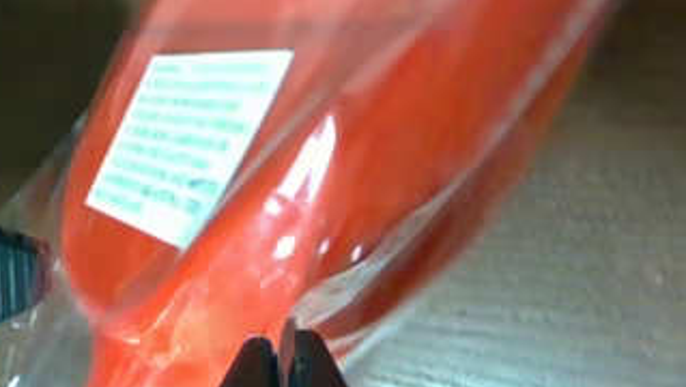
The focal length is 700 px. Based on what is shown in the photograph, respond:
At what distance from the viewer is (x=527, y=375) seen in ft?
0.652

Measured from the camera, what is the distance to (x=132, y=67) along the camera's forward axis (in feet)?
0.784

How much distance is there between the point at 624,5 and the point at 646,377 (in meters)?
0.096

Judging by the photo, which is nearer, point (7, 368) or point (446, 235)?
point (446, 235)

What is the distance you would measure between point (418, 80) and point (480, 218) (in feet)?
0.145

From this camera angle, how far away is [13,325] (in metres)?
0.270

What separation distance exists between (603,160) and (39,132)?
0.662 feet

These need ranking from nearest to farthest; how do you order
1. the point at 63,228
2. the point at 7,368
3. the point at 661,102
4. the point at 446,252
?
the point at 661,102
the point at 446,252
the point at 63,228
the point at 7,368

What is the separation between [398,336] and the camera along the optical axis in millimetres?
212

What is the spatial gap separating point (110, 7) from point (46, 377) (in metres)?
0.144

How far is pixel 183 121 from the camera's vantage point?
0.219m

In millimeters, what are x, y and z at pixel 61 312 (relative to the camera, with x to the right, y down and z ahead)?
(-108, 46, 260)

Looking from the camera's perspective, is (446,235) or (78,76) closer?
(446,235)

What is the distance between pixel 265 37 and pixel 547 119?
0.281ft

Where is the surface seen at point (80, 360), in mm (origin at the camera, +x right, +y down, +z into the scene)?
(-98, 62, 256)

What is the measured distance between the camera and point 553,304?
0.196 meters

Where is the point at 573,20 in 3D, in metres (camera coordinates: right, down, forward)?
(0.061, -0.047, 0.191)

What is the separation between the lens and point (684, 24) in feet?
0.602

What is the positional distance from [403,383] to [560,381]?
4.3cm

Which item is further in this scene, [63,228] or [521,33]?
[63,228]

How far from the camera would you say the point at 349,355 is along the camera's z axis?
0.217 m

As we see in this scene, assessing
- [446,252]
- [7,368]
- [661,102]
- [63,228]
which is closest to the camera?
[661,102]

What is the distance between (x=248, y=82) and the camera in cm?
21.1
